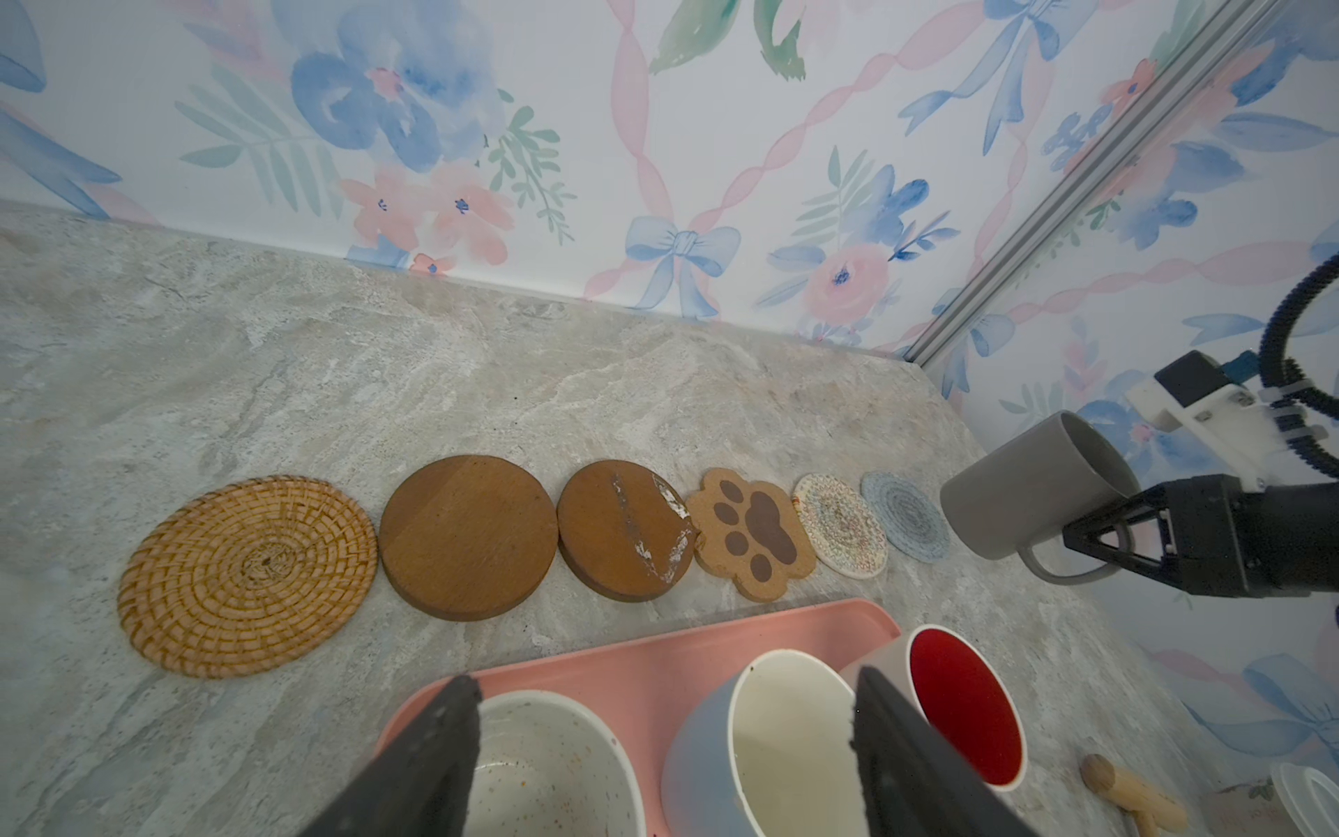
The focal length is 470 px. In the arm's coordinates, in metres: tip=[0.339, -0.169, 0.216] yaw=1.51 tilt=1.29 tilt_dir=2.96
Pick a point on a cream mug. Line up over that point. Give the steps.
Cream mug: pixel (550, 768)
Spot straight below the gripper: (505, 833)
Error right in the image ≈ 0.011 m
Error up in the image ≈ 0.019 m
Image right, in the arm's axes = (cos(yaw), sin(yaw)) = (cos(1.51), sin(1.51)) = (0.061, 0.998)
Image up, in the arm's axes = (-sin(yaw), cos(yaw)) = (-0.998, 0.061)
Move = error right × image right + error up × image up = 0.011 × (0.061, 0.998) + 0.019 × (-0.998, 0.061) = (-0.018, 0.012) m
New position = tip + move = (0.339, -0.169) + (-0.018, 0.012) = (0.321, -0.157) m
Length of the move = √((-0.018)² + 0.012²) = 0.022 m
Already lined up (within 0.02 m)? 0.022 ≥ 0.02, so no
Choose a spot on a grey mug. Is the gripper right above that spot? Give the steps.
Grey mug: pixel (1030, 485)
Spot straight below the gripper: (505, 833)
Error right in the image ≈ 0.350 m
Error up in the image ≈ 0.206 m
Image right, in the arm's axes = (cos(yaw), sin(yaw)) = (cos(1.51), sin(1.51)) = (0.061, 0.998)
Image up, in the arm's axes = (-sin(yaw), cos(yaw)) = (-0.998, 0.061)
Move = error right × image right + error up × image up = 0.350 × (0.061, 0.998) + 0.206 × (-0.998, 0.061) = (-0.184, 0.362) m
New position = tip + move = (0.339, -0.169) + (-0.184, 0.362) = (0.155, 0.193) m
Length of the move = √((-0.184)² + 0.362²) = 0.406 m
Lined up (within 0.02 m)? 0.406 ≥ 0.02, so no
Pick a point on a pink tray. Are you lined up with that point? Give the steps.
Pink tray: pixel (652, 645)
Spot straight below the gripper: (505, 833)
Error right in the image ≈ 0.071 m
Error up in the image ≈ 0.090 m
Image right, in the arm's axes = (cos(yaw), sin(yaw)) = (cos(1.51), sin(1.51)) = (0.061, 0.998)
Image up, in the arm's axes = (-sin(yaw), cos(yaw)) = (-0.998, 0.061)
Move = error right × image right + error up × image up = 0.071 × (0.061, 0.998) + 0.090 × (-0.998, 0.061) = (-0.085, 0.076) m
New position = tip + move = (0.339, -0.169) + (-0.085, 0.076) = (0.254, -0.093) m
Length of the move = √((-0.085)² + 0.076²) = 0.114 m
Lined up (within 0.02 m)? 0.114 ≥ 0.02, so no
